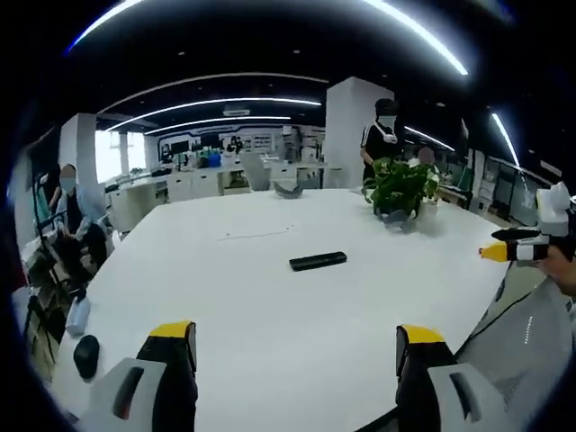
Estimate the distance between the camera and the spot at x=286, y=186.
A) 157.5 cm
B) 106.9 cm
B) 106.9 cm
The spot at x=175, y=155: less than 200 cm from camera?
A) Yes
B) No
B) No
The spot at x=241, y=378 closer than the spot at x=141, y=223?
A) Yes
B) No
A) Yes
which is deeper the spot at x=336, y=101 or the spot at x=433, y=228
A) the spot at x=336, y=101
B) the spot at x=433, y=228
A) the spot at x=336, y=101
